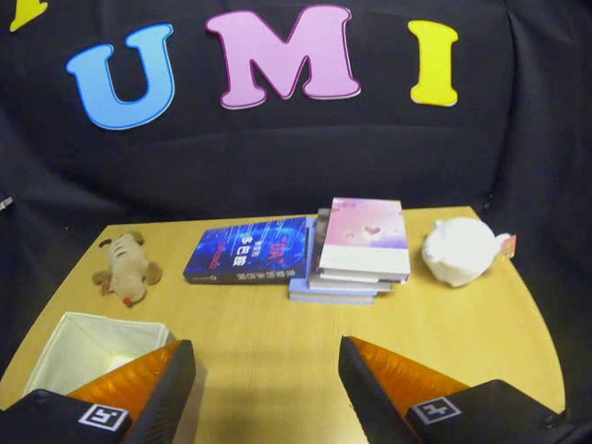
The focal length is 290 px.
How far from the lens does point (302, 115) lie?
720 mm

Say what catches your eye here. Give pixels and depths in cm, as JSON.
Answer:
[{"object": "dark blue hardcover book", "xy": [247, 251], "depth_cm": 61.5}, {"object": "small tag", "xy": [509, 246], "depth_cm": 46.5}, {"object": "small tan plush dog toy", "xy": [126, 267], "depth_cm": 59.5}, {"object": "light wooden tabletop", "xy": [269, 431], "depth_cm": 31.4}, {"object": "white fabric storage box", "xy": [91, 347], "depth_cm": 37.0}]

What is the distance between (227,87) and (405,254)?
0.614 meters

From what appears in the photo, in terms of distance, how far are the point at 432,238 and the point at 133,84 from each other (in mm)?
860

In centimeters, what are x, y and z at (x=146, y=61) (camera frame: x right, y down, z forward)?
(-38.2, -49.8, 59.2)

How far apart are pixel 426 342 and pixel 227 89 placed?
78.1 centimetres

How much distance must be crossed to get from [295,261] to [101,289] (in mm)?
523

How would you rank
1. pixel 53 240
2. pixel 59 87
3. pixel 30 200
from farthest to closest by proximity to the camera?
pixel 53 240 > pixel 30 200 > pixel 59 87

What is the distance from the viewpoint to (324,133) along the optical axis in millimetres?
752

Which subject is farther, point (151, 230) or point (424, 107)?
point (151, 230)

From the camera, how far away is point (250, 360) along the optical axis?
1.444ft

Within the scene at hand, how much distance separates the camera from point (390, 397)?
0.280 feet

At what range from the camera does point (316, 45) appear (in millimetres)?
605

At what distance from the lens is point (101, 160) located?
76.6 centimetres

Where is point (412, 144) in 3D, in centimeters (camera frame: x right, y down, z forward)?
(34.0, -25.6, 77.3)

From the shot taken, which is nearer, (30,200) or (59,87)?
(59,87)

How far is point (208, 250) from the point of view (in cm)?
65.1

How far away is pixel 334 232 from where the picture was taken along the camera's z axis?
587 millimetres
